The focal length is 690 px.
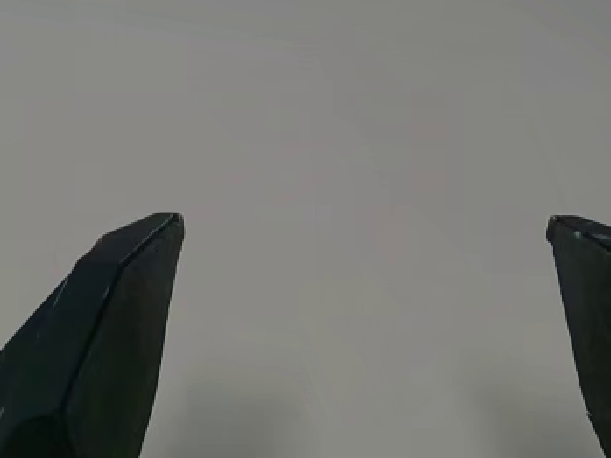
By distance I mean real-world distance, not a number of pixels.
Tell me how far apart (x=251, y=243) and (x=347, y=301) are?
0.125 ft

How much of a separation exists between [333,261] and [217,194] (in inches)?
1.99

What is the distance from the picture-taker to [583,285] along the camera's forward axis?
11.1cm

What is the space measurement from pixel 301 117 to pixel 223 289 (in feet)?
0.375

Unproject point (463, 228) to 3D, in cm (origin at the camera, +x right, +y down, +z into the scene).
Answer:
(5.6, -0.1, 24.6)

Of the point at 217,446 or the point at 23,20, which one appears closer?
the point at 217,446

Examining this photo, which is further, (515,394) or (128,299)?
(515,394)

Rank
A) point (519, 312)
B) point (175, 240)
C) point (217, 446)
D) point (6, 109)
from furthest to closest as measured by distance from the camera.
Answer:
point (6, 109)
point (519, 312)
point (217, 446)
point (175, 240)

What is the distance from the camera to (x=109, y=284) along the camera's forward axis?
0.095 metres

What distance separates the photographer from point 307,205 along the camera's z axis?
0.806 ft

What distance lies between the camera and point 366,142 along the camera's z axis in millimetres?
287

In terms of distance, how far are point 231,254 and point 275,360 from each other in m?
0.045

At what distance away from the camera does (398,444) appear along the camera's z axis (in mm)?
170

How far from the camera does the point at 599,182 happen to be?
28.2cm

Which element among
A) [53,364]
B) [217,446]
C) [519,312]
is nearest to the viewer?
[53,364]

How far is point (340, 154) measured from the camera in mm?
277

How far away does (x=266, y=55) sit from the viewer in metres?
0.347

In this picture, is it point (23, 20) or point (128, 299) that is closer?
point (128, 299)

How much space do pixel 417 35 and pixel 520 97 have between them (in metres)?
0.082

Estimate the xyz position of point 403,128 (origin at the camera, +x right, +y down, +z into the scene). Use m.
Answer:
(0.043, -0.044, 0.300)

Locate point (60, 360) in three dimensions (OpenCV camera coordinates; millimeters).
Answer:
(-29, 16, 82)

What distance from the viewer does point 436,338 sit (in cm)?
20.1

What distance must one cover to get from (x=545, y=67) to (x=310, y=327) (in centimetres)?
24.9
